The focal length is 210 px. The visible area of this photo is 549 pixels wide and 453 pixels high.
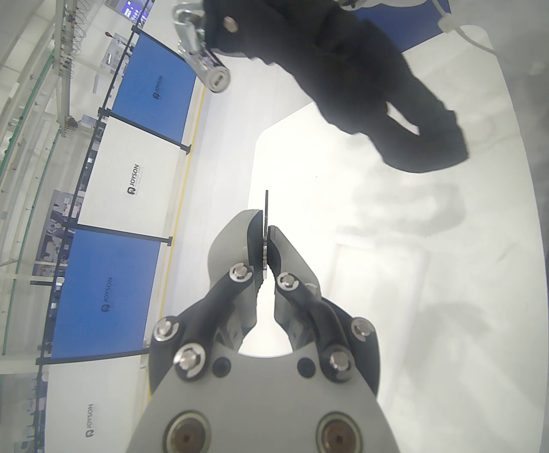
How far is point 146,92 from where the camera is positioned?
2.78 metres

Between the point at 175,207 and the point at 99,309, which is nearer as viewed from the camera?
the point at 99,309

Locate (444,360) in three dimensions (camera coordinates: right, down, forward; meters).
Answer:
(0.245, 0.185, 0.263)

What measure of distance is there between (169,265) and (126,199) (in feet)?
3.38

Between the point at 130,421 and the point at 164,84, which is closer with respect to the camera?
the point at 130,421

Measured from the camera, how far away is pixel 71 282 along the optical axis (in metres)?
2.22

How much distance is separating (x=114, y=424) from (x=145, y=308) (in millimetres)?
1409

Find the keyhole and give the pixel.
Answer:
[218, 80]

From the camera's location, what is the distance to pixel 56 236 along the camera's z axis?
3190mm

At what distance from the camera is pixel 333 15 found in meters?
0.15

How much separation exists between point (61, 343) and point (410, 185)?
132.21 inches

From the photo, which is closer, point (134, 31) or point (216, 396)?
point (216, 396)

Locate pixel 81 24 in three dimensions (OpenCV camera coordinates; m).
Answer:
(-3.674, -4.017, 3.505)

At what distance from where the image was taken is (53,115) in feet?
11.41

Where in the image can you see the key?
(266, 210)

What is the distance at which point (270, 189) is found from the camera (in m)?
0.61

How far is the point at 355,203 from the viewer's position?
1.348 feet

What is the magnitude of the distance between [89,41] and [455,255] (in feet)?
20.42

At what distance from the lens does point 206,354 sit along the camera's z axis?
6.1 cm
